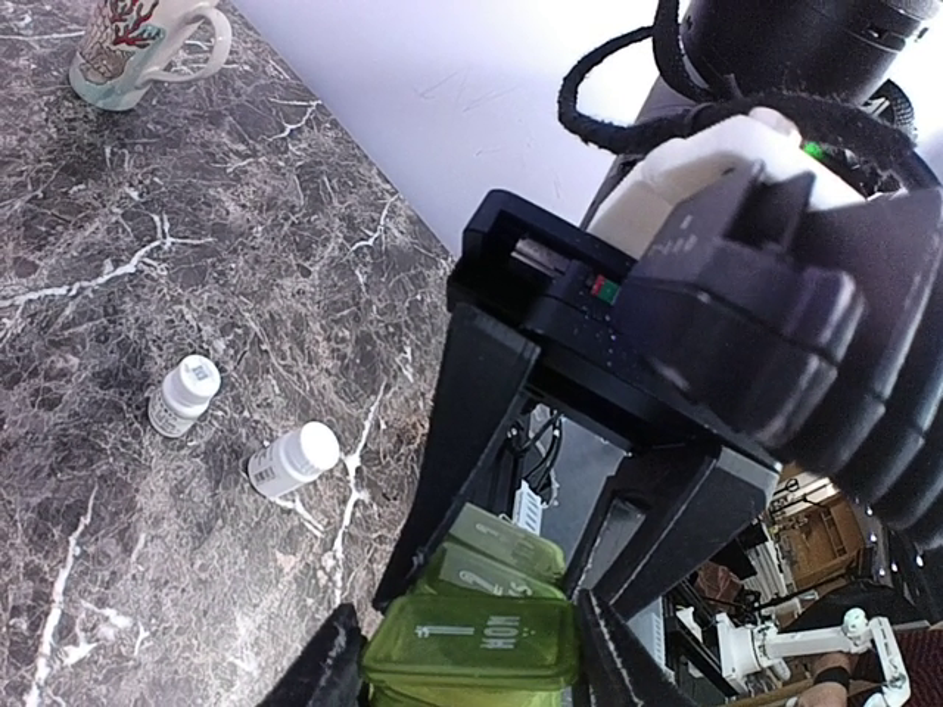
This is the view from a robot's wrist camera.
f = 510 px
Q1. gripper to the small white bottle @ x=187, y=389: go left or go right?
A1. left

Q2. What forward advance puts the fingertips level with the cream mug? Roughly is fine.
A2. 27 cm

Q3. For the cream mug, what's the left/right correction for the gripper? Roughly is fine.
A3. left by 24 cm

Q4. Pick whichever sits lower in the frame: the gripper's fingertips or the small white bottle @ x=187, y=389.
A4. the gripper's fingertips

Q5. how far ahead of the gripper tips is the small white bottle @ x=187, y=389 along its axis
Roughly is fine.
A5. 15 cm

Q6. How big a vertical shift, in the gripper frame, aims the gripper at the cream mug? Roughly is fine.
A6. up by 19 cm

